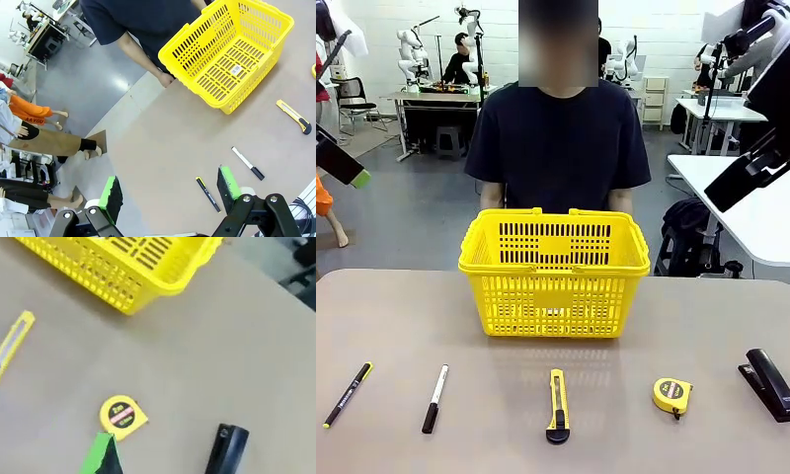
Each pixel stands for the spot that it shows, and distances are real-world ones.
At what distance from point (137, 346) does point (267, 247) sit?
161.8cm

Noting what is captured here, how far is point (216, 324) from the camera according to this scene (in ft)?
2.153

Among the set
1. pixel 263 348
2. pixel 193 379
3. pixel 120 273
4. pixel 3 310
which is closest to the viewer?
pixel 120 273

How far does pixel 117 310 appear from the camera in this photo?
2.003 ft

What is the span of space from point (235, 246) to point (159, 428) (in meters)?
1.543

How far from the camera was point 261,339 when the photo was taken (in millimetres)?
675

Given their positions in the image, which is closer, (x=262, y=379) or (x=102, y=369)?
(x=102, y=369)

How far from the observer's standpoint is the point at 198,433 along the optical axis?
0.594m

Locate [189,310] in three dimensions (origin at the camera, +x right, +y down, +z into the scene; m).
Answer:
(0.053, -0.076, 0.648)

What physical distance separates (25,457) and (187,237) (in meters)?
0.453

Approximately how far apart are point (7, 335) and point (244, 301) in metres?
0.418

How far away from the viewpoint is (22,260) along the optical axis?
0.583m

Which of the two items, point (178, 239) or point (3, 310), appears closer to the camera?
point (3, 310)

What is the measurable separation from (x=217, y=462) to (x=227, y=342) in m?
0.211

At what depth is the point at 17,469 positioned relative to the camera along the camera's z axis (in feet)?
1.644

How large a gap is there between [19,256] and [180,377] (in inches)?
12.90

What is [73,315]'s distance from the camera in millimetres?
586

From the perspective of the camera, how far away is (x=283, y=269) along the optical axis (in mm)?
1958

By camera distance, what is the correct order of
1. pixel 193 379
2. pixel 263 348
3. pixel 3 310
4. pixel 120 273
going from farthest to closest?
1. pixel 263 348
2. pixel 193 379
3. pixel 3 310
4. pixel 120 273

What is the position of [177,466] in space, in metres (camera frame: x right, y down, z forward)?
(0.027, 0.170, 0.569)

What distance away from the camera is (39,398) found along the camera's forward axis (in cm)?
53.8

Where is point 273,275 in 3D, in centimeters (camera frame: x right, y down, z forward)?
(60.5, -42.3, 191.5)

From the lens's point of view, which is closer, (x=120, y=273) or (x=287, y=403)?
(x=120, y=273)
